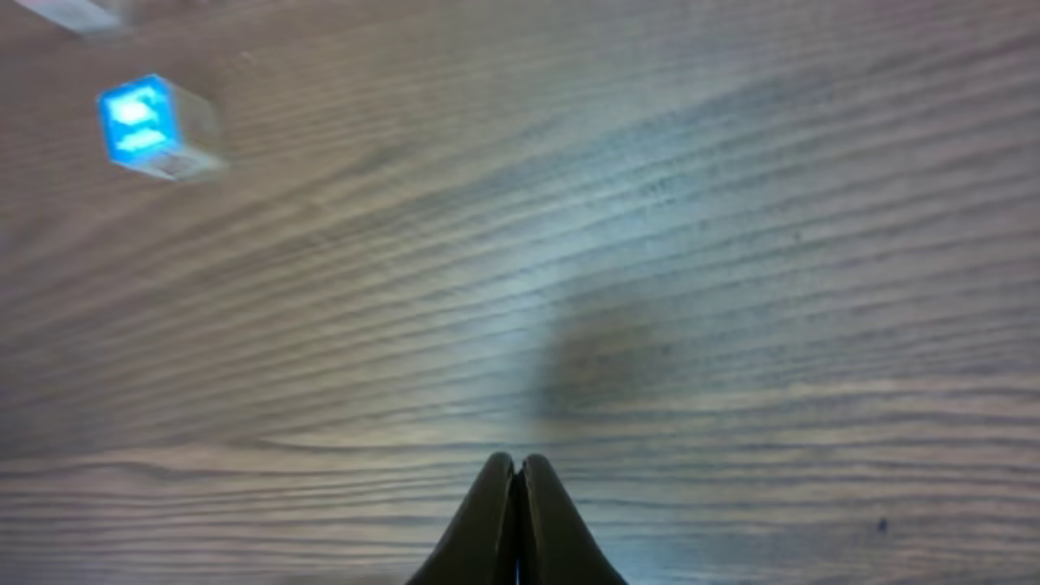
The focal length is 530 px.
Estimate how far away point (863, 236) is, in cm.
19.5
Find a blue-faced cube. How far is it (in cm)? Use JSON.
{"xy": [160, 127], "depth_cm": 21.2}
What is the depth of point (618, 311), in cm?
21.0
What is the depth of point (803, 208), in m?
0.199
